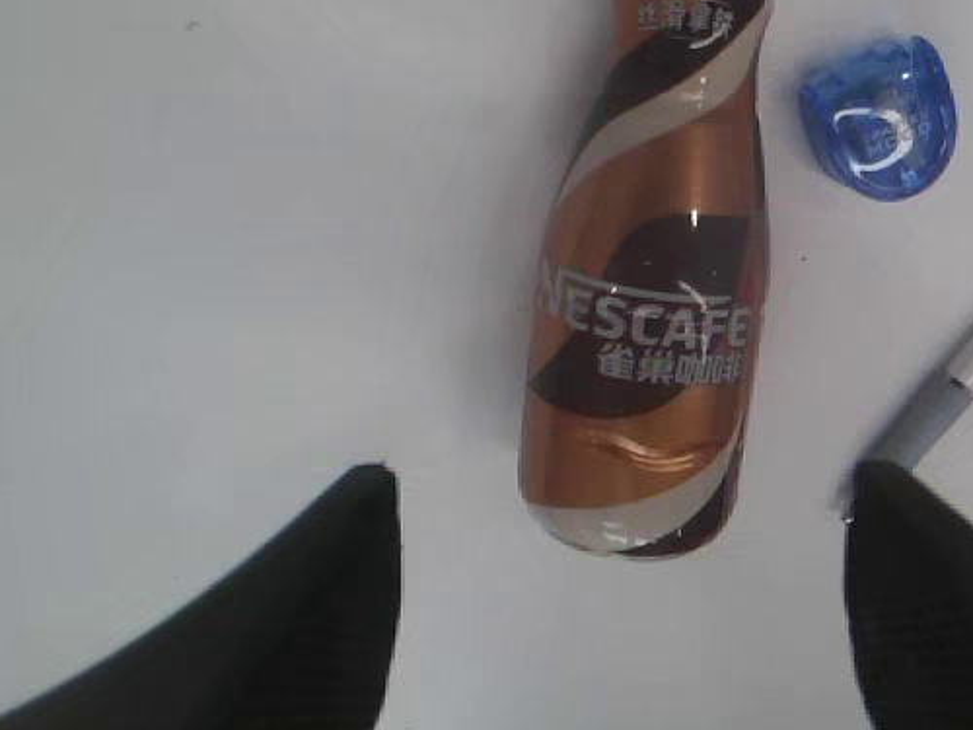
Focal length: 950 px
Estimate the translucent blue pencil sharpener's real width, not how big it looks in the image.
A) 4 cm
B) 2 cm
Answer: A
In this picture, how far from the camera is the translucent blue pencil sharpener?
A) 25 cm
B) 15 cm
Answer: A
